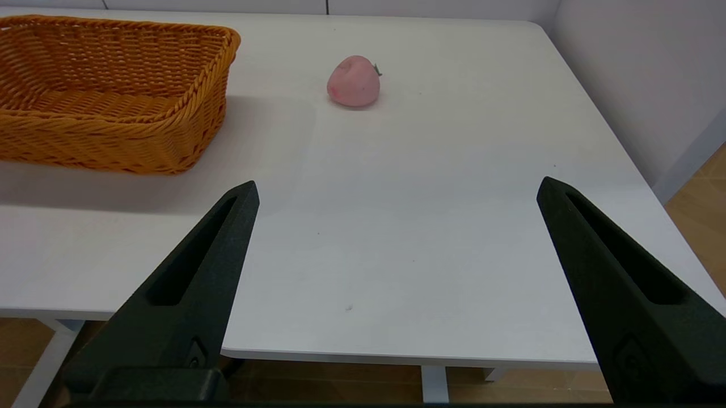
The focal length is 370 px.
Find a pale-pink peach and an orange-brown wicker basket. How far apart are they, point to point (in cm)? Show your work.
Pale-pink peach: pixel (353, 81), depth ≈ 39.7 cm
Orange-brown wicker basket: pixel (107, 90), depth ≈ 43.0 cm
Gap in the image plane ≈ 29.7 cm
Depth gap = 43.0 - 39.7 = 3.3 cm
Straight-line distance = √(gap in the image plane² + depth gap²) = √(29.7² + 3.3²) = 29.9 cm
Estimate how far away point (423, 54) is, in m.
0.51
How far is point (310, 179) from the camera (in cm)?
33.5
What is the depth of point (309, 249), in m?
0.28
